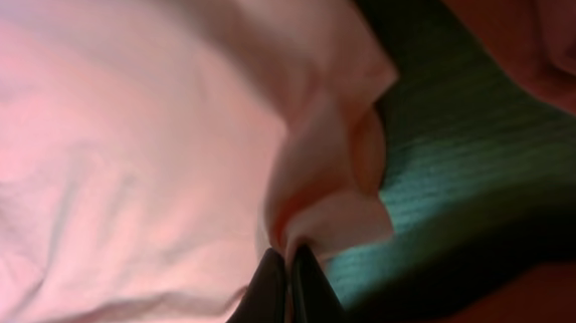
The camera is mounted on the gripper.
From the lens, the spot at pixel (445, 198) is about 11.8 cm away.
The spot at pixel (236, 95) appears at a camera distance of 12.7 cm.
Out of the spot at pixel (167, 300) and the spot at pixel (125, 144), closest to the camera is the spot at pixel (125, 144).
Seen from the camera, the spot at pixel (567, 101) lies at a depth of 9.2 cm.
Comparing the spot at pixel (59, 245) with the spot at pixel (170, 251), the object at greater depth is the spot at pixel (59, 245).
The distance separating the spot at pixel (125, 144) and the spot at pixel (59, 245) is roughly 9.6 cm.
